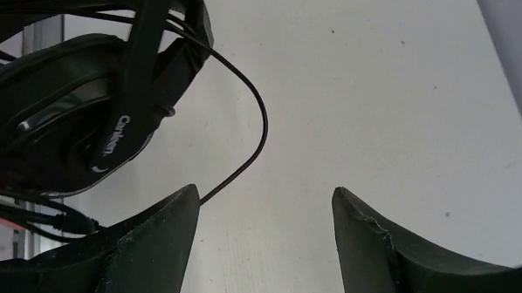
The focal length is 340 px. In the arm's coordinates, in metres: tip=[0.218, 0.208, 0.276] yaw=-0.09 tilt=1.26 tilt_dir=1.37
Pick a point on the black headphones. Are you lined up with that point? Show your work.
Black headphones: at (79, 117)
Spot straight below the gripper: (192, 247)
Error right in the image ≈ -0.082 m
Error up in the image ≈ 0.035 m
Image right, in the arm's axes = (cos(yaw), sin(yaw)) = (cos(-0.09), sin(-0.09)) = (0.996, -0.090)
Image up, in the arm's axes = (-sin(yaw), cos(yaw)) = (0.090, 0.996)
Move = error right * image right + error up * image up = -0.082 * (0.996, -0.090) + 0.035 * (0.090, 0.996) = (-0.079, 0.042) m
New position = tip + move = (0.218, 0.208) + (-0.079, 0.042) = (0.139, 0.250) m
Length of the move = sqrt((-0.079)^2 + 0.042^2) = 0.089 m
Lined up (within 0.02 m)? 0.089 >= 0.02, so no
